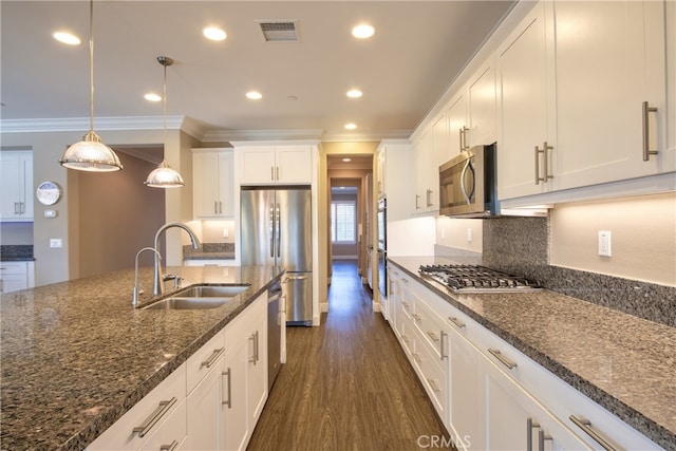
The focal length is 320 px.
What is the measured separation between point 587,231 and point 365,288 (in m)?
5.35

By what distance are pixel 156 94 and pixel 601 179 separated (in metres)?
3.79

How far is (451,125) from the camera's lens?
248cm

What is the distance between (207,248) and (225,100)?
85.9 inches

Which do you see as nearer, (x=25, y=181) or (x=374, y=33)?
(x=374, y=33)

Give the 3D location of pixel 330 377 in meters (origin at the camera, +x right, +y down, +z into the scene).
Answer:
(-0.07, 1.30, 2.75)

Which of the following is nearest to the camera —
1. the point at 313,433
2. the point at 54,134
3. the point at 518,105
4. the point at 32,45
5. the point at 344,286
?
the point at 518,105

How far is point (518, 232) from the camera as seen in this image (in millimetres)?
2102

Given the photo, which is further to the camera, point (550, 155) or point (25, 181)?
point (25, 181)

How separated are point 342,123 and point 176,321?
3544 millimetres

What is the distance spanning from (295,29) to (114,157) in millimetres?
1440

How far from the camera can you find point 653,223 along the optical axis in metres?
1.23

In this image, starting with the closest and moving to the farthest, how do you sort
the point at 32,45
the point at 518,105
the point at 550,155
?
the point at 550,155
the point at 518,105
the point at 32,45

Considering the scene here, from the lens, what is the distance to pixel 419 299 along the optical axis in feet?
7.86

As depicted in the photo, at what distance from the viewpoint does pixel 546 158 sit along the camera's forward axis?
1342 millimetres

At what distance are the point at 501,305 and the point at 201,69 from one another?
292 cm

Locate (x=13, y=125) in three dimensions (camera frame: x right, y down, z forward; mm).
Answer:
(-4134, -1277, 4086)

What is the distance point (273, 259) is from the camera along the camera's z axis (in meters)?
4.13

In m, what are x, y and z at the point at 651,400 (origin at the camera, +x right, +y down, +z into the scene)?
(0.68, 0.38, 0.70)

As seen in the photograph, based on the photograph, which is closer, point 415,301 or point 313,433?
point 313,433

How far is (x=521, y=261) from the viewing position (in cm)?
206

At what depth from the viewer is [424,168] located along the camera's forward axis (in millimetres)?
3334

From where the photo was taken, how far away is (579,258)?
62.9 inches
